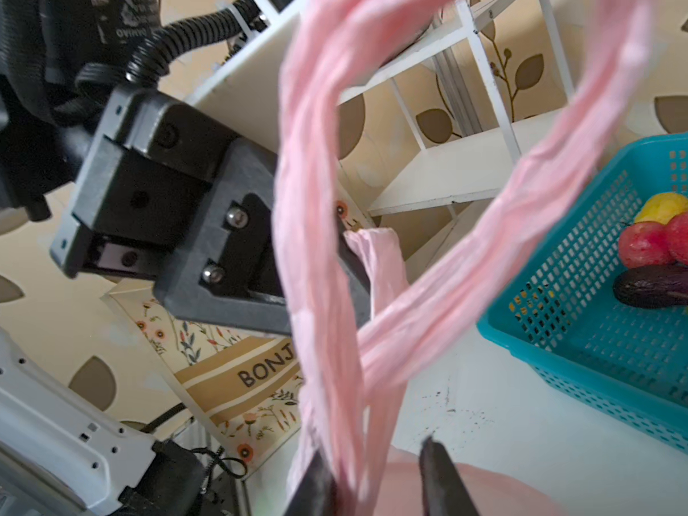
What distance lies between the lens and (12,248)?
0.630m

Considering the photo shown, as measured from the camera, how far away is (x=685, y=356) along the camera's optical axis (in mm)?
337

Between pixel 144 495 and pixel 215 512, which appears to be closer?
pixel 144 495

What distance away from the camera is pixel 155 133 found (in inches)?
4.85

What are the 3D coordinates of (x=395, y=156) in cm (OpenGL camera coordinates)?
(11.4, 20.1, -80.0)

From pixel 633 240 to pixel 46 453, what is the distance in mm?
628

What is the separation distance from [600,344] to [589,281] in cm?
7.4

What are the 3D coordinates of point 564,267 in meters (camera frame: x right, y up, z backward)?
(0.256, -0.011, -0.421)

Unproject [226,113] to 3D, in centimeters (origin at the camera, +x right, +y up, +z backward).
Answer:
(-4.6, 5.5, -15.7)

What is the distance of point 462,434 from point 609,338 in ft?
0.617

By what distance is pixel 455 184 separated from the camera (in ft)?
1.730

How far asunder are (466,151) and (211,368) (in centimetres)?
47.8

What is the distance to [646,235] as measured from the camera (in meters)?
0.403

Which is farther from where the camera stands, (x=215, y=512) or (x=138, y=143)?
(x=215, y=512)

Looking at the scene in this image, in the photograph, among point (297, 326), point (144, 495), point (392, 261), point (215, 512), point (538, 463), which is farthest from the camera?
point (215, 512)

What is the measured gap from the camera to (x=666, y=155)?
43.8 centimetres

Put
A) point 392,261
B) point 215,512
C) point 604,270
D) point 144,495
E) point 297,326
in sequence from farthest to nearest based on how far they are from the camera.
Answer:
point 215,512
point 604,270
point 144,495
point 392,261
point 297,326

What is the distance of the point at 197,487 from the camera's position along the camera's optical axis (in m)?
0.453

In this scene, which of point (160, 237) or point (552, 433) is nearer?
point (160, 237)

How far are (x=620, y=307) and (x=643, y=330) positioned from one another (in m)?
0.039

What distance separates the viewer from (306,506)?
0.230 feet

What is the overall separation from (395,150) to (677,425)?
664 mm

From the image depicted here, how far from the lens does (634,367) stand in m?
0.358
